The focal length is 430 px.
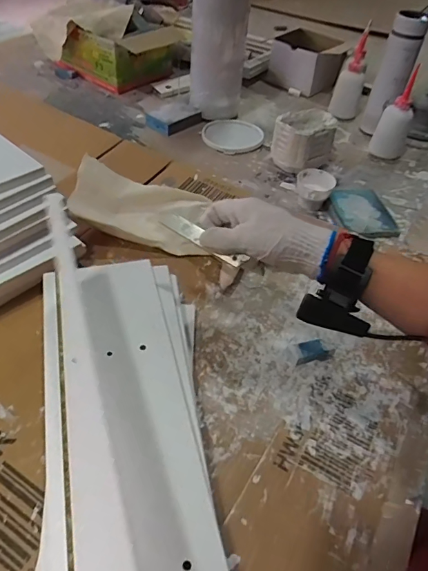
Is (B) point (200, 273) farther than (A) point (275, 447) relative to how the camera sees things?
Yes

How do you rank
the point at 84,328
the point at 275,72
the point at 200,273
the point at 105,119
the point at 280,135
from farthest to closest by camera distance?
the point at 275,72 → the point at 105,119 → the point at 280,135 → the point at 200,273 → the point at 84,328

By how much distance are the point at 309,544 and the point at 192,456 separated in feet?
0.443

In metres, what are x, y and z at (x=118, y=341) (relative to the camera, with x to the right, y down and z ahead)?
(-0.095, 0.055, 0.425)

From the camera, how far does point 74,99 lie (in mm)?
940

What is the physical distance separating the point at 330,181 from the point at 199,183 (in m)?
0.224

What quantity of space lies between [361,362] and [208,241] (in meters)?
0.242

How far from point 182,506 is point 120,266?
26.5 cm

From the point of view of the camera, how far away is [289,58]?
3.511ft

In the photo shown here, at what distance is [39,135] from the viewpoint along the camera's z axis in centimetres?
83.4

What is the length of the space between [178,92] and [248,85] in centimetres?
22.4

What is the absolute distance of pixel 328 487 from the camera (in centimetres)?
41.4

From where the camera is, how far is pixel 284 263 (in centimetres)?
42.4

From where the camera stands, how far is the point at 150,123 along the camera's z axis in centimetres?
89.1

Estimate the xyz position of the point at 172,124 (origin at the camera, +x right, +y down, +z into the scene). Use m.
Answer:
(-0.084, -0.324, 0.861)

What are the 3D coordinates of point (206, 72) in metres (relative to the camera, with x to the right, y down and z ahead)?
(-0.016, -0.432, 0.870)

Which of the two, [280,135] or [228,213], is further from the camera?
[280,135]

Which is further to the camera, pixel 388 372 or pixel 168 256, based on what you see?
pixel 168 256

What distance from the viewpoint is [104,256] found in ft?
2.015

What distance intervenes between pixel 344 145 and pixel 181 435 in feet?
2.479

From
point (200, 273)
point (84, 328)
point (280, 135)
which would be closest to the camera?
point (84, 328)

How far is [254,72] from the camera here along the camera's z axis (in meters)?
1.074

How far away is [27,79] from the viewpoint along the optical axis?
992mm
